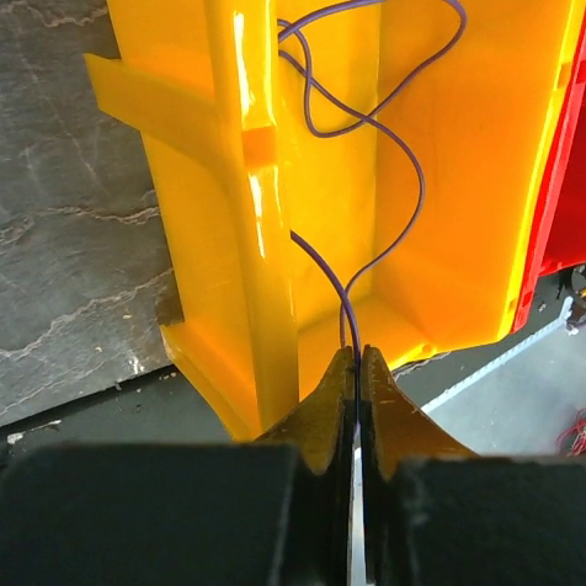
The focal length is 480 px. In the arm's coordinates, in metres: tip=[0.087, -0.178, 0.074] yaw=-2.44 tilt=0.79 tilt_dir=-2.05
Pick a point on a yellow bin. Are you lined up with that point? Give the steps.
Yellow bin: pixel (494, 245)
Going straight down, the gripper lands at: (237, 273)
Offset right in the picture ≈ 0.073 m
Offset up in the picture ≈ 0.013 m
Picture right, in the arm's axes = (cos(yaw), sin(yaw)) = (cos(-2.44), sin(-2.44)) = (-0.764, -0.645)
Picture up, in the arm's axes = (-sin(yaw), cos(yaw)) = (0.645, -0.764)
Move = offset right × picture right + offset up × picture up = 0.073 × (-0.764, -0.645) + 0.013 × (0.645, -0.764) = (-0.047, -0.057) m
Target = tip + move = (0.087, -0.178) + (-0.047, -0.057) = (0.040, -0.235) m
Length of the move = √((-0.047)² + (-0.057)²) = 0.074 m
Lined up (within 0.02 m)? 0.074 ≥ 0.02, so no
